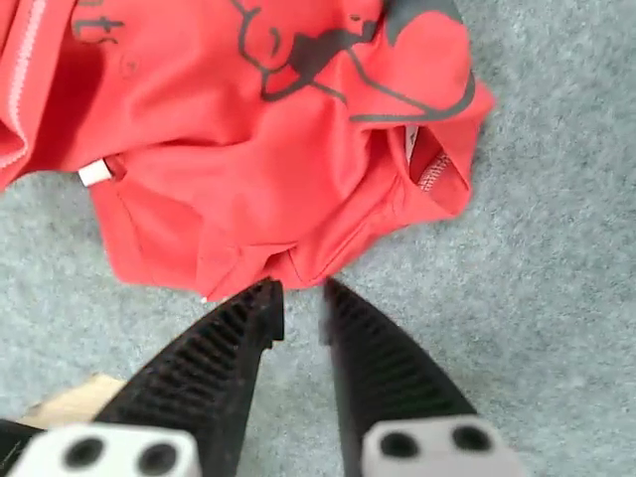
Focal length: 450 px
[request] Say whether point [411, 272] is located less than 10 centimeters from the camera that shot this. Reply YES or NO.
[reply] NO.
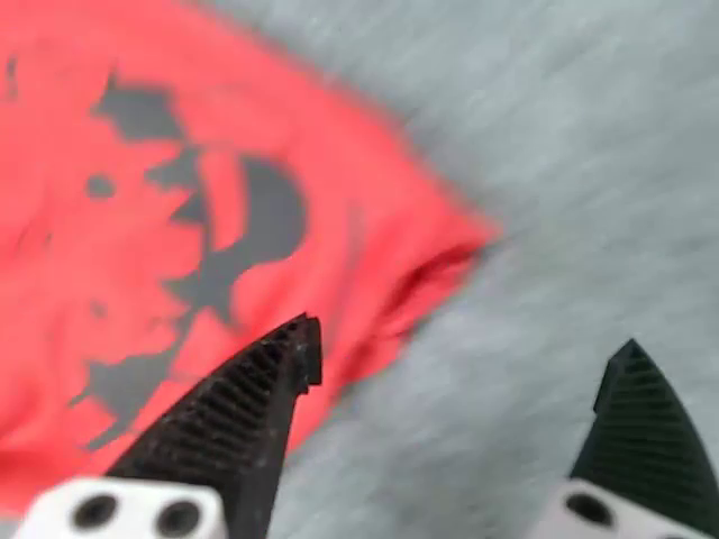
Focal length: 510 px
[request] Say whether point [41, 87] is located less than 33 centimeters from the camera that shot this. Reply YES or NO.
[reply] YES.
